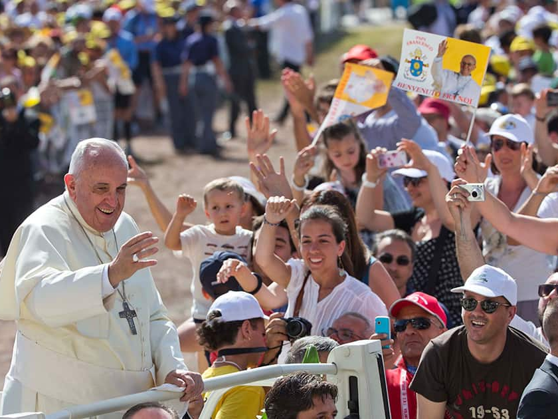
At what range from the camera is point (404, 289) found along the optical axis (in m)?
14.1

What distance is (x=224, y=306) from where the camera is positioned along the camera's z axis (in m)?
11.2

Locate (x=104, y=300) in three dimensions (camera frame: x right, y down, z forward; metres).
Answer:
(-0.71, 0.37, 8.84)

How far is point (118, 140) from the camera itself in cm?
3539

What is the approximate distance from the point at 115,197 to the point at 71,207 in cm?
31

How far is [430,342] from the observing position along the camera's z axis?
33.9ft

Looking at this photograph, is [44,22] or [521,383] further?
[44,22]

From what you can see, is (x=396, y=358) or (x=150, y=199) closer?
(x=396, y=358)

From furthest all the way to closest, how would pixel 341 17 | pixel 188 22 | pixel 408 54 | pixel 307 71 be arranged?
pixel 341 17
pixel 307 71
pixel 188 22
pixel 408 54

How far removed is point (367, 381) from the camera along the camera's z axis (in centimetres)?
879

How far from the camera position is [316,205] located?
42.6 ft

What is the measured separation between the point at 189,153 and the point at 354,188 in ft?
62.3

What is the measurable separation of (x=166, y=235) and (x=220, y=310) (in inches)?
131

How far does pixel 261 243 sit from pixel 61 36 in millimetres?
23475

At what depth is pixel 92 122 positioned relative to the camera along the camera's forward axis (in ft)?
103

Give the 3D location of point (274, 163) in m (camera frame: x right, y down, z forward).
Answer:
(-0.07, -0.72, 34.44)

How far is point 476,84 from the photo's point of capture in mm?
13500

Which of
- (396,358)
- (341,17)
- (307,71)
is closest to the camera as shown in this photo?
(396,358)

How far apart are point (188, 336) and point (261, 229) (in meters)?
1.86

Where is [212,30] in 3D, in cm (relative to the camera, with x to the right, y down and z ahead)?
(-98, -265, 3248)

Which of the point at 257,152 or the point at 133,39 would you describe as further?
the point at 133,39

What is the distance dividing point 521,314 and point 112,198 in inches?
186

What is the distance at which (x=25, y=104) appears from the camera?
1090 inches
